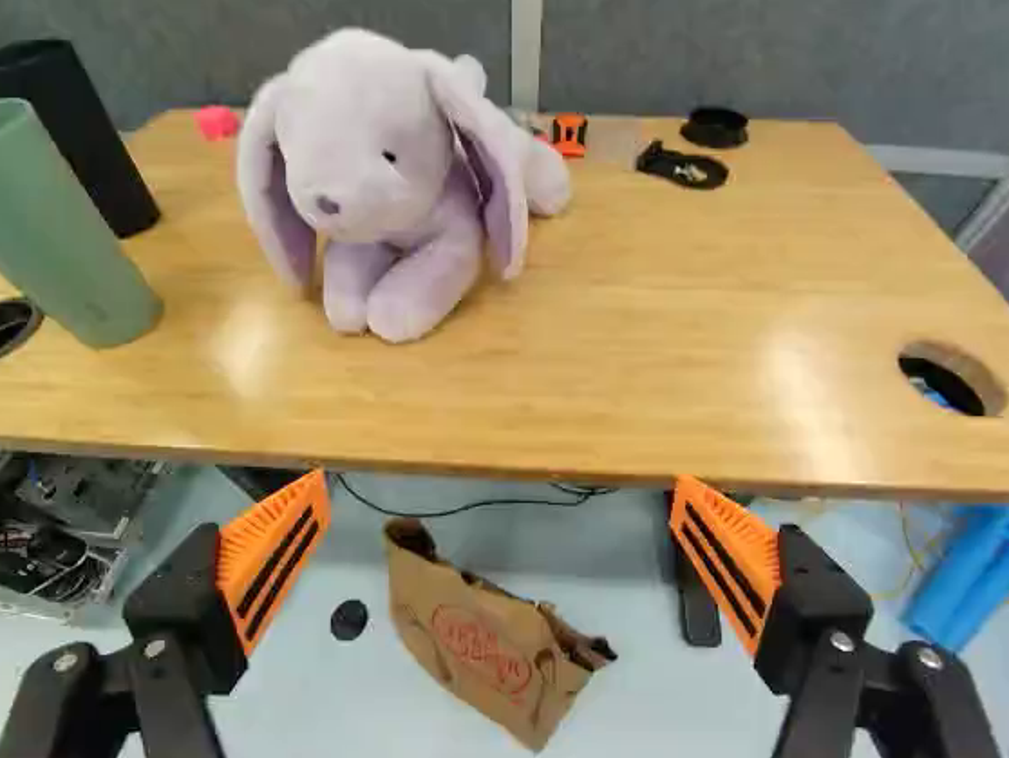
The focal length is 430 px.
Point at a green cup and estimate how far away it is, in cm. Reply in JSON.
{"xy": [78, 286], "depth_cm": 31.2}
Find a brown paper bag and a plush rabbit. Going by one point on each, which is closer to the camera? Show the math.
Brown paper bag: at (499, 648), depth ≈ 63.9 cm
Plush rabbit: at (375, 147), depth ≈ 25.5 cm
Depths: 25.5 < 63.9
Answer: plush rabbit
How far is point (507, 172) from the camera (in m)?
0.291
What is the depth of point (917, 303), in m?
0.391
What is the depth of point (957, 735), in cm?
8.2
